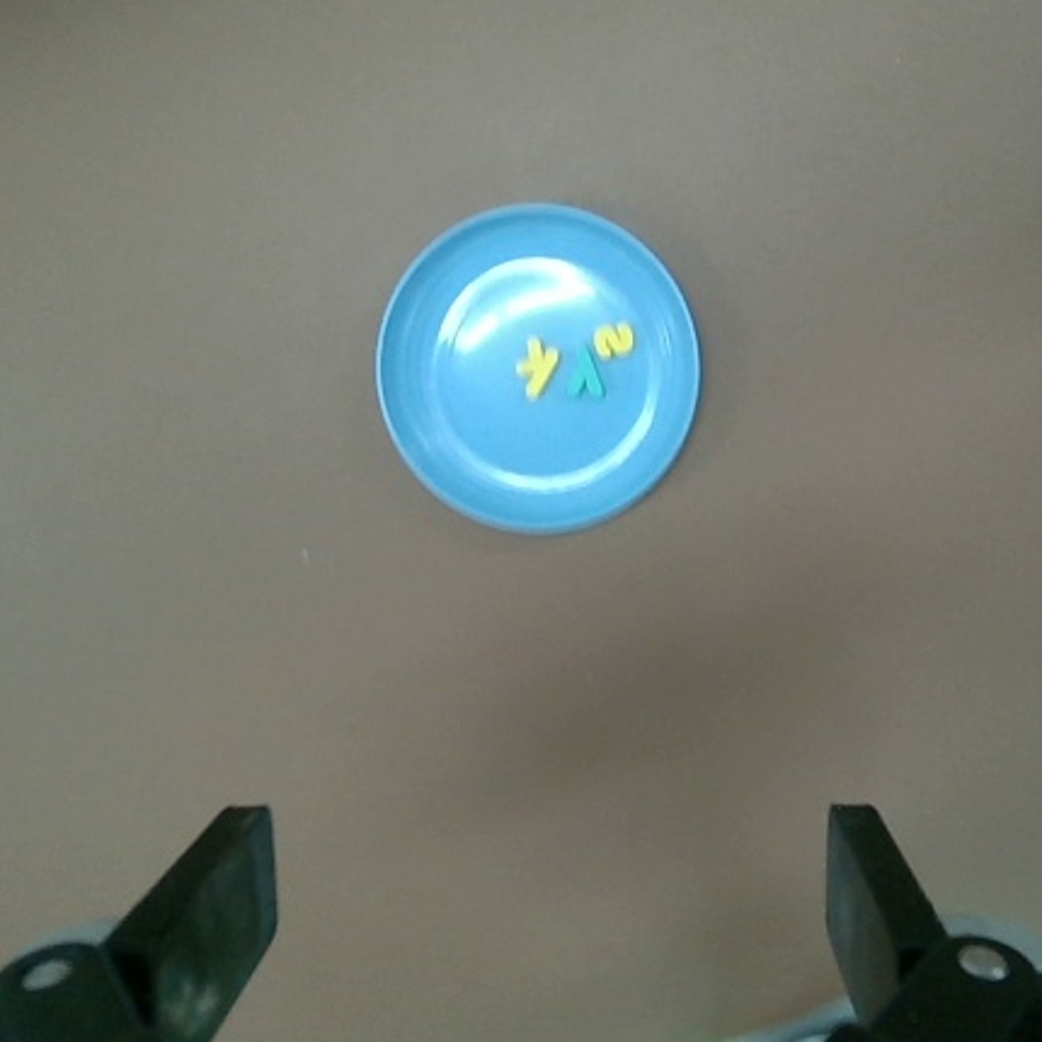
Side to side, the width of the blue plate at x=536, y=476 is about 201 mm.
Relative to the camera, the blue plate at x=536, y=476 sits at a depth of 601 mm.
